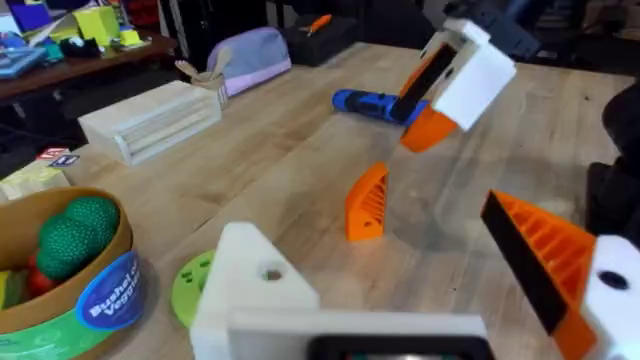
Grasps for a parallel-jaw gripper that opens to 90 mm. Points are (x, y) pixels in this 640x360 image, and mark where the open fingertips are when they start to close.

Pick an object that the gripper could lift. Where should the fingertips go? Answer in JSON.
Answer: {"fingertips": [[335, 201], [400, 190]]}

